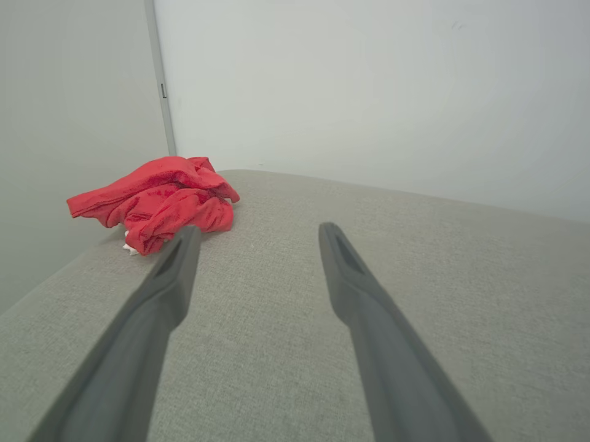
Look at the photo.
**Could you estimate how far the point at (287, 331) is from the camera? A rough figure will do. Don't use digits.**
two hundred fifty-one millimetres

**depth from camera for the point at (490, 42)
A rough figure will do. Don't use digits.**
five hundred twenty-seven millimetres

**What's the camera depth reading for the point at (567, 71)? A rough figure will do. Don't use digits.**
five hundred twelve millimetres

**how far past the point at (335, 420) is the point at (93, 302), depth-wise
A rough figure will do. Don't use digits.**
seventy-three millimetres

